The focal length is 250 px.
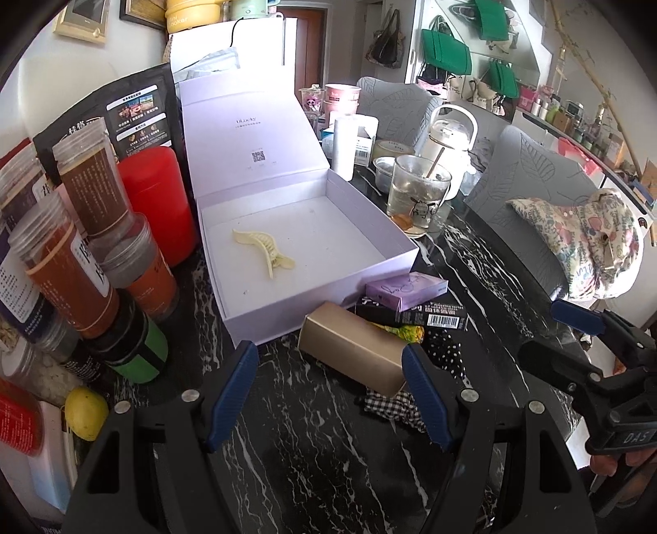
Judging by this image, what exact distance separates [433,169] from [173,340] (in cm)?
42.0

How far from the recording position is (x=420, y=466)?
170mm

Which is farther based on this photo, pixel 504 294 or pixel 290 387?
pixel 504 294

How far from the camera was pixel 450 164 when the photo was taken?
394 mm

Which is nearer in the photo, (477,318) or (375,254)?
(477,318)

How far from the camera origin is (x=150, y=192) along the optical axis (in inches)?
8.61

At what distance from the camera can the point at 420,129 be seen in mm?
586

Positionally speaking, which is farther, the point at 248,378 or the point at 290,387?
the point at 290,387

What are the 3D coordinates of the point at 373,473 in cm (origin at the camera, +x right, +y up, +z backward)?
(4.0, -16.9, -16.9)

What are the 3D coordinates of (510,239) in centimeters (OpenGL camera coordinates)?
(46.0, 9.6, -50.5)

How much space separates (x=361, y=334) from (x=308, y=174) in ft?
0.93

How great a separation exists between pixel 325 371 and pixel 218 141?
374 mm

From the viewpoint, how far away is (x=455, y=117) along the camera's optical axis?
1.69 meters

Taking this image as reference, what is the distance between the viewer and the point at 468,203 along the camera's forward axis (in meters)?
0.62

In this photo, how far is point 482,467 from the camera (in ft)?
0.13

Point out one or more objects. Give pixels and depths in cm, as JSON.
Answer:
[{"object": "cream hair clip", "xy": [263, 248], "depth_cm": 31.0}, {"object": "gold box", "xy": [352, 349], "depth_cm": 19.9}, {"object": "open white box", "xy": [369, 229], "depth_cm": 35.0}, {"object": "black carton", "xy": [427, 316], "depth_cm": 23.4}, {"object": "purple box", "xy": [405, 287], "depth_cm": 24.9}]

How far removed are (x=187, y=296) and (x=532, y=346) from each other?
33.4 cm

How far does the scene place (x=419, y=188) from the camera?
11.78 inches
